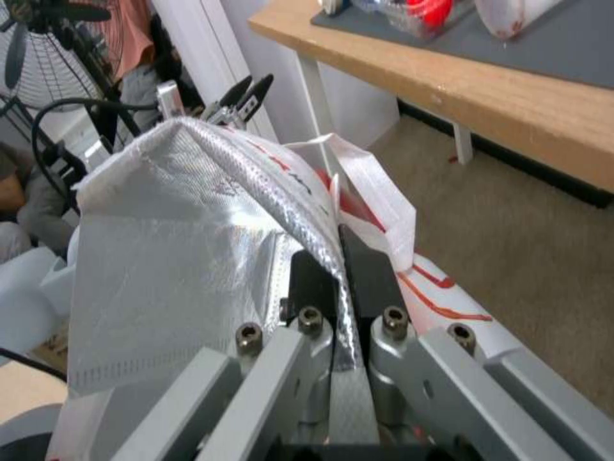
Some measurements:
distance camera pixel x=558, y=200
37.0 in
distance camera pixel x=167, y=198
6.6 in
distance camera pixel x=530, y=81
8.1 in
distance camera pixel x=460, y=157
46.8 in
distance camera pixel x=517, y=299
33.0 in
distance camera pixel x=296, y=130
56.1 in
